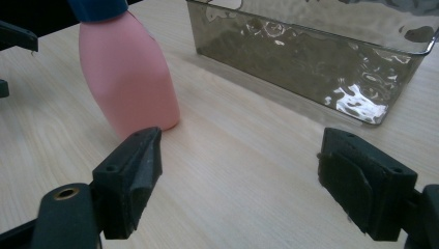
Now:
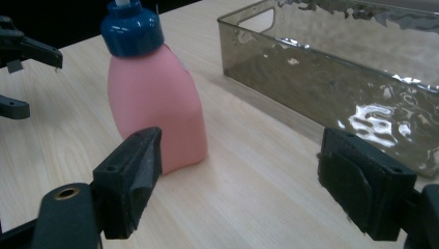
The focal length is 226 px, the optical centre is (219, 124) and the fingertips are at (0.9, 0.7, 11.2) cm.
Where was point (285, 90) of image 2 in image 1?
[252, 61]
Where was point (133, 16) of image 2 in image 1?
out of view
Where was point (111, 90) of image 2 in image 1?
[82, 56]
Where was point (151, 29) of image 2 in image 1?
out of view
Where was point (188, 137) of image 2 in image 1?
[159, 100]
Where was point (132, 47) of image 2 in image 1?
[97, 12]
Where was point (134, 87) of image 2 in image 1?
[102, 51]
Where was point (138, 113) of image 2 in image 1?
[109, 76]
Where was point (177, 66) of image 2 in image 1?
[142, 32]
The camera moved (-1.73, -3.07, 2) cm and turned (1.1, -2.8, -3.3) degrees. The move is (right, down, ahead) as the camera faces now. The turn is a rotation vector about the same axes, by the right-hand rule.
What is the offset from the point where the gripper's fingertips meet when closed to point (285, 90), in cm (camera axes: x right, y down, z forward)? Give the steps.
In image 1: (252, 61)
Lens distortion: small
With the camera's turn undone = (252, 61) rotated by (-1.1, 2.8, 3.3) degrees = (267, 67)
Shift in y = 67 - 90 = -23 px
Pixels from centre = 67 - 124 = -57 px
Depth = (focal length * move down - pixels from centre * move ahead) / shift = (226 * (-3.07) - (-57) * 2) / (-23) = (-693.82 - (-114)) / (-23) = -579.82 / (-23) = 25.2 cm
Right of the camera = (x - centre x) * depth / focal length = (285 - 219) * 25.2 / 226 = 7.4 cm
Down from the camera = (y - centre y) * depth / focal length = (90 - 124) * 25.2 / 226 = -3.8 cm
Offset = (right, down, depth) - fingertips = (7.4, -3.8, 25.2) - (0.9, 0.7, 11.2) = (6.5, -4.5, 14.0) cm
Would closing now pinch that exact spot? no
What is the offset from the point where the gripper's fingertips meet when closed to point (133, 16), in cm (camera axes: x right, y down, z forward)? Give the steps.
In image 1: out of view, so can't triangulate
Depth ~ 13.5 cm
Right of the camera = (x - centre x) * depth / focal length = (133 - 219) * 13.5 / 226 = -5.1 cm
Down from the camera = (y - centre y) * depth / focal length = (16 - 124) * 13.5 / 226 = -6.5 cm
Offset = (right, down, depth) - fingertips = (-5.1, -6.5, 13.5) - (0.9, 0.7, 11.2) = (-6.0, -7.2, 2.3) cm
Would closing now pinch that exact spot? no
